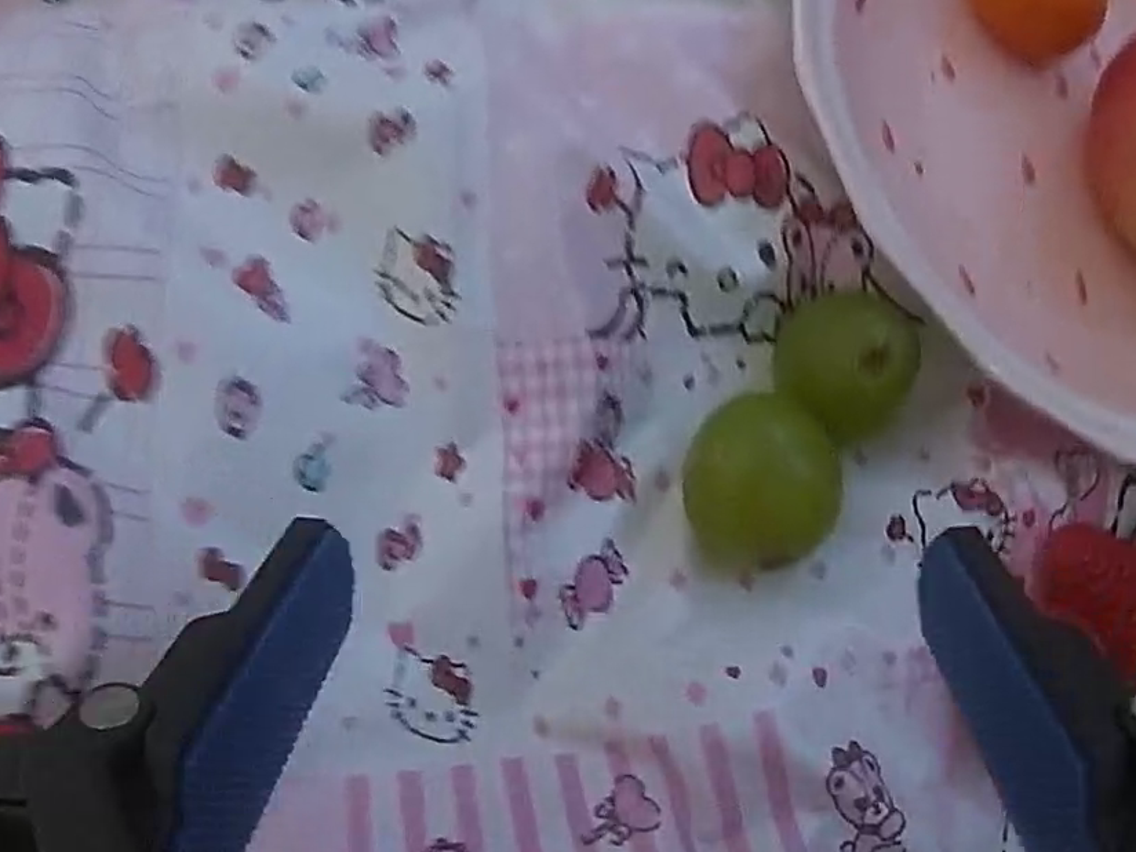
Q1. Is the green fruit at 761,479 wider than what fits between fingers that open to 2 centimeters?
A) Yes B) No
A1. A

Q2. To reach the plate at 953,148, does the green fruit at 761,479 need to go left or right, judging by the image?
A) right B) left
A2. A

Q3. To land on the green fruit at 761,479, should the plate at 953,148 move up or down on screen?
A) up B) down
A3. B

